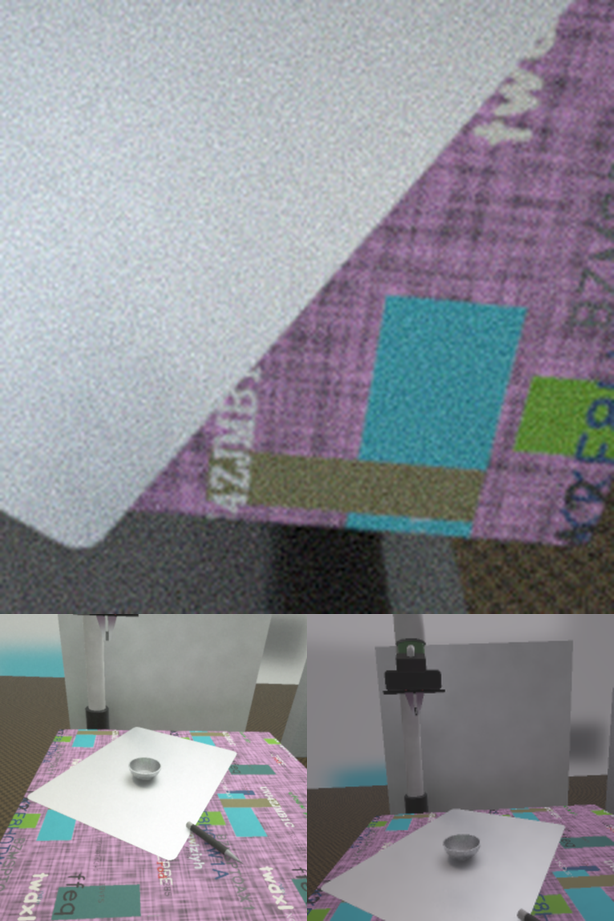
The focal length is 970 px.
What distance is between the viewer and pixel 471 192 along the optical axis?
0.411 metres

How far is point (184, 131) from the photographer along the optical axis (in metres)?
0.395

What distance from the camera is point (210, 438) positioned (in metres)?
0.463

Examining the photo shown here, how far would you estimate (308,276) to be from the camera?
0.426 m

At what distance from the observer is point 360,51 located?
383mm

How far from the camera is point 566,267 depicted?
42.8 cm

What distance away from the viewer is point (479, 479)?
1.567 feet
